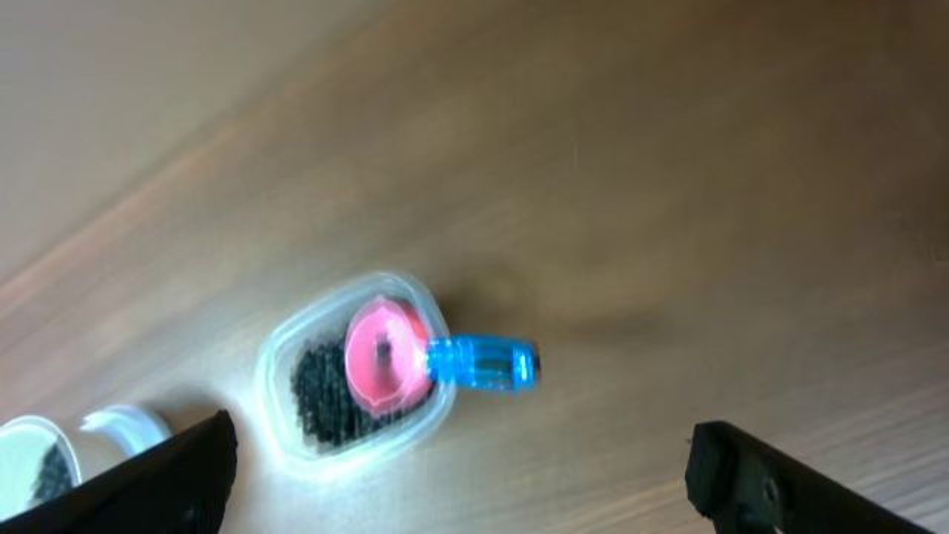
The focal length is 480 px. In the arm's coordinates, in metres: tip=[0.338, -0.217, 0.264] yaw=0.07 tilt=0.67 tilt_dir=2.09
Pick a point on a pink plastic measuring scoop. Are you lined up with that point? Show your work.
Pink plastic measuring scoop: at (387, 338)
Where the gripper would land, going straight down: (594, 373)
Offset right in the picture ≈ -0.145 m
Offset up in the picture ≈ 0.024 m
Picture right, in the arm's axes = (cos(yaw), sin(yaw)) = (cos(0.07), sin(0.07)) = (0.998, 0.070)
Picture up, in the arm's axes = (-sin(yaw), cos(yaw)) = (-0.070, 0.998)
Move = offset right × picture right + offset up × picture up = -0.145 × (0.998, 0.070) + 0.024 × (-0.070, 0.998) = (-0.146, 0.014) m
Target = tip + move = (0.338, -0.217) + (-0.146, 0.014) = (0.192, -0.203) m
Length of the move = √((-0.146)² + 0.014²) = 0.147 m
Lined up (within 0.02 m)? 0.147 ≥ 0.02, so no
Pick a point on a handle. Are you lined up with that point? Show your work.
Handle: at (490, 362)
Where the gripper would land, going straight down: (594, 373)
Offset right in the picture ≈ -0.059 m
Offset up in the picture ≈ 0.009 m
Picture right, in the arm's axes = (cos(yaw), sin(yaw)) = (cos(0.07), sin(0.07)) = (0.998, 0.070)
Picture up, in the arm's axes = (-sin(yaw), cos(yaw)) = (-0.070, 0.998)
Move = offset right × picture right + offset up × picture up = -0.059 × (0.998, 0.070) + 0.009 × (-0.070, 0.998) = (-0.060, 0.005) m
Target = tip + move = (0.338, -0.217) + (-0.060, 0.005) = (0.278, -0.212) m
Length of the move = √((-0.060)² + 0.005²) = 0.060 m
Lined up (within 0.02 m)? 0.060 ≥ 0.02, so no
